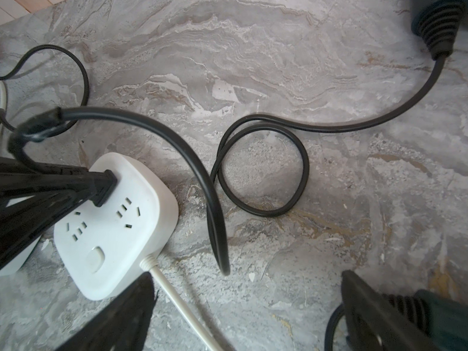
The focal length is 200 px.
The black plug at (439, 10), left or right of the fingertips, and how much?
right: 132 millimetres
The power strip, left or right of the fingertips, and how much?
left: 123 millimetres
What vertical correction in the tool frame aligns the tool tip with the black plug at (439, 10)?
up: 118 millimetres
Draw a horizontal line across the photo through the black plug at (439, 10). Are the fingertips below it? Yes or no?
yes
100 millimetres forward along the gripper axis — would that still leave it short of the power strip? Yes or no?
no
